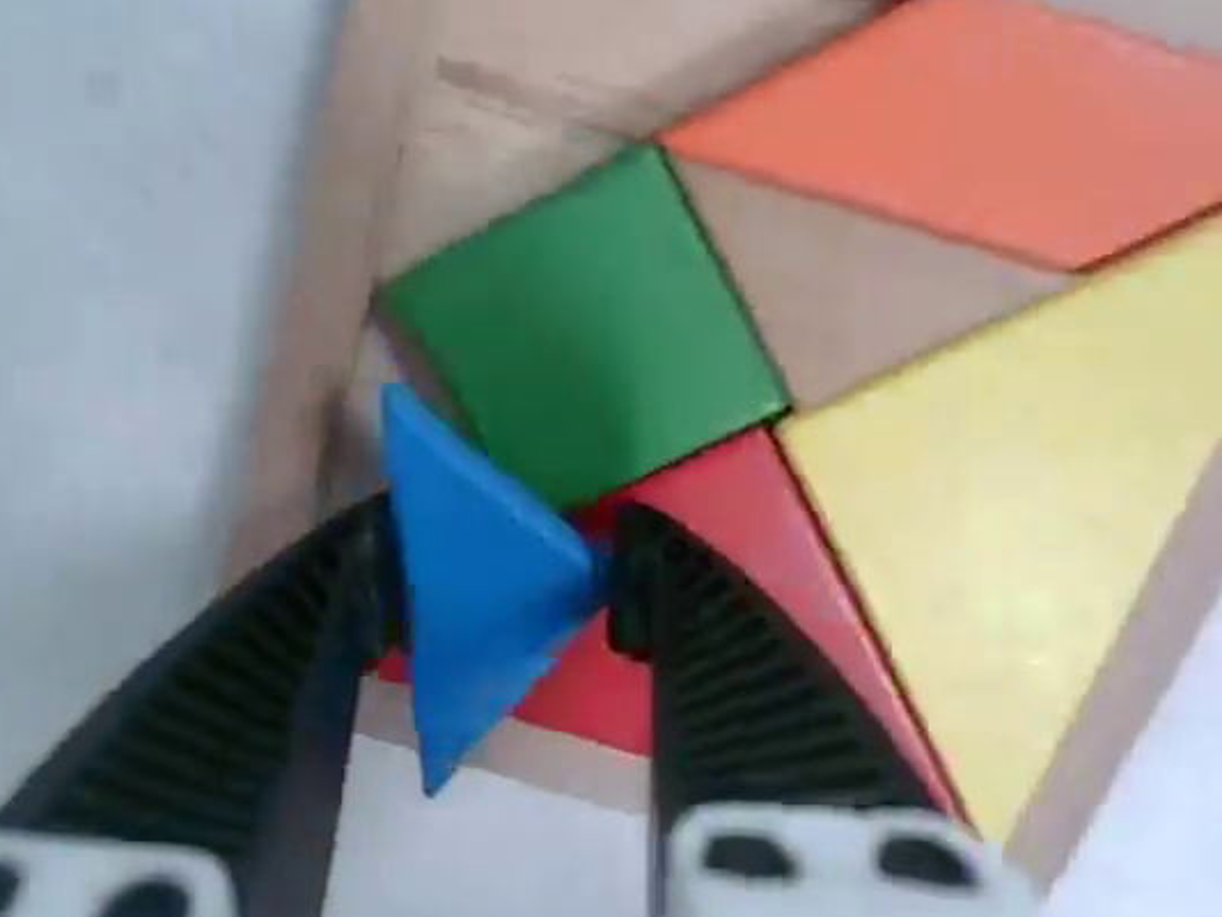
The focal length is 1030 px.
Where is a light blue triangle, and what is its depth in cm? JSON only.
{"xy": [471, 585], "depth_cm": 11.7}
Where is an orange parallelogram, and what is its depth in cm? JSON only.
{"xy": [948, 92], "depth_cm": 10.8}
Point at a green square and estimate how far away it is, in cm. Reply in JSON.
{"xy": [592, 322], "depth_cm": 11.8}
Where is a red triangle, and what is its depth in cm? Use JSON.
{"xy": [730, 516], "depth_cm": 12.4}
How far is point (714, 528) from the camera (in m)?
0.12
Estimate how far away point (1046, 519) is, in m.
0.12
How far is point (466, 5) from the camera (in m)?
0.12
